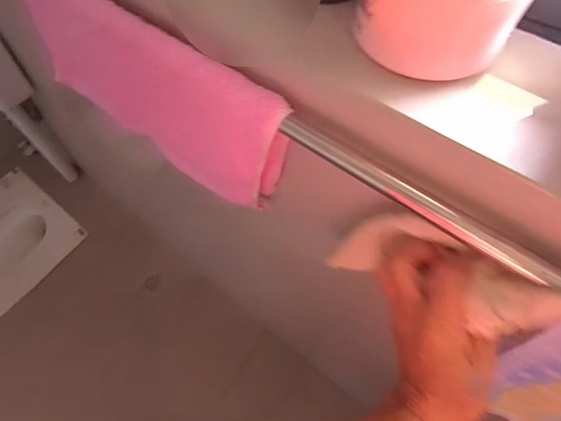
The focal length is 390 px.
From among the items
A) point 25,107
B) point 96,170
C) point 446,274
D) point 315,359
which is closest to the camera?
point 446,274

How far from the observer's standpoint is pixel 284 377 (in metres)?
1.505

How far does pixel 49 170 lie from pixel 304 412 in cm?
129.4

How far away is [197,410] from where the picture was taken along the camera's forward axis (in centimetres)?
141.2

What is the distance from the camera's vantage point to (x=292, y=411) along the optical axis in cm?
148.4

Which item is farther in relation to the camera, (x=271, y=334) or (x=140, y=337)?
(x=271, y=334)

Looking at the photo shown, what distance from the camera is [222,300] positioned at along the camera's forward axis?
4.839 ft

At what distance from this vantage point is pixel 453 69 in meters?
0.266

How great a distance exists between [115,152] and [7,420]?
90.2 cm

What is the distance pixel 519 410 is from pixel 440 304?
0.194 m

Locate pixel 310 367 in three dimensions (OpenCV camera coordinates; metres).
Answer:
(0.100, 0.568, 1.511)

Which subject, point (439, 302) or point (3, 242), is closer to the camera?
point (439, 302)

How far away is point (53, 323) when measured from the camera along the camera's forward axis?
1250mm

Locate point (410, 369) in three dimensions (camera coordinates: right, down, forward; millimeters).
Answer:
(93, 115, 313)

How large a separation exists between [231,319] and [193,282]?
205 mm

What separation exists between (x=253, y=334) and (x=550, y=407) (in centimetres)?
122.1

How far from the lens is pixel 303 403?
4.881 feet

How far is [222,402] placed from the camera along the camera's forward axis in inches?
57.41

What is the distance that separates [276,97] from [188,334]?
50.61 inches

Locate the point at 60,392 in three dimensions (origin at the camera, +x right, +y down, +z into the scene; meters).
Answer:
(-0.723, 0.593, 1.246)

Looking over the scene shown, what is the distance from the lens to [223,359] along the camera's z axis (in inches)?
58.06

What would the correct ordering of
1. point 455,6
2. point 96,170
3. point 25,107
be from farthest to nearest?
1. point 96,170
2. point 25,107
3. point 455,6

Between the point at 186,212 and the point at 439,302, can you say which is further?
the point at 186,212
